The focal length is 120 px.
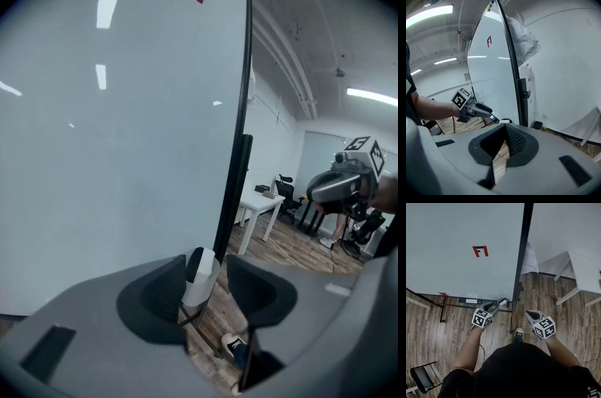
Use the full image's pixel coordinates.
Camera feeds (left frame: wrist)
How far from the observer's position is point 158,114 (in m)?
0.107

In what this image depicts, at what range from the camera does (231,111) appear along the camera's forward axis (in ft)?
0.518

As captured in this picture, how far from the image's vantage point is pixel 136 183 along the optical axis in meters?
0.123

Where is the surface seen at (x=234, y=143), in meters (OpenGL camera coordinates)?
(0.060, 0.096, -0.185)

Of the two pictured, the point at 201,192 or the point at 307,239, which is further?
the point at 307,239

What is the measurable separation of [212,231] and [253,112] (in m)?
1.891

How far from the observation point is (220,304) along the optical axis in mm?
826

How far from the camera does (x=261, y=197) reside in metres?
1.310

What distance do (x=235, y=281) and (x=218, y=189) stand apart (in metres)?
0.150

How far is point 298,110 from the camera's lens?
2118 millimetres

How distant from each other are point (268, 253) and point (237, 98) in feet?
6.255

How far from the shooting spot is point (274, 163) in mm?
2123

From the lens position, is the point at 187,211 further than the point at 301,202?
No

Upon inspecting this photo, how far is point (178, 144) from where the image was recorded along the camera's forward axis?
0.440 ft

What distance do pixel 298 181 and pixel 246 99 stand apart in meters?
3.826

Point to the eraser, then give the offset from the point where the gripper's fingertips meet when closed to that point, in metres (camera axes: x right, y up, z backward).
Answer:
[205, 265], offset (-0.003, -0.051, -0.058)

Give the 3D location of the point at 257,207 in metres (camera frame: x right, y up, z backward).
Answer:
(0.543, -0.084, -1.012)

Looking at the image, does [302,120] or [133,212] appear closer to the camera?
[133,212]
